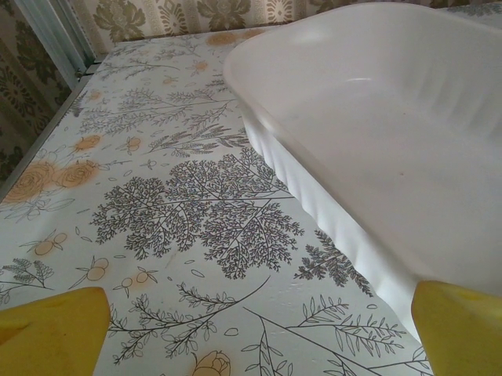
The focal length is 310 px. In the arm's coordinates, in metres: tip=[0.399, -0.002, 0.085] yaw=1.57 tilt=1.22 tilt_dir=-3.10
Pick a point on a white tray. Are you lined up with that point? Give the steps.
White tray: at (370, 101)
Going straight down, the gripper lands at: (275, 360)
Error right in the image ≈ 0.090 m
Error up in the image ≈ 0.188 m
Image right, in the arm's axes = (cos(yaw), sin(yaw)) = (cos(1.57), sin(1.57)) = (0.001, 1.000)
Image up, in the arm's axes = (-sin(yaw), cos(yaw)) = (-1.000, 0.001)
Move = error right × image right + error up × image up = 0.090 × (0.001, 1.000) + 0.188 × (-1.000, 0.001) = (-0.188, 0.090) m
New position = tip + move = (0.399, -0.002) + (-0.188, 0.090) = (0.211, 0.088) m
Length of the move = √((-0.188)² + 0.090²) = 0.208 m
Lined up (within 0.02 m)? 0.208 ≥ 0.02, so no
